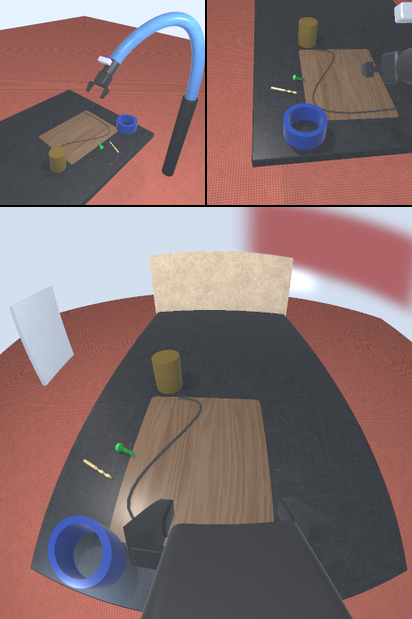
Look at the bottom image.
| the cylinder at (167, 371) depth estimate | 418 mm |
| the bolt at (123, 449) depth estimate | 339 mm |
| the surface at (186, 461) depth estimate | 334 mm |
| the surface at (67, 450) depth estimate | 1127 mm |
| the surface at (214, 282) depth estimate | 805 mm |
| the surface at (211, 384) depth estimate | 482 mm |
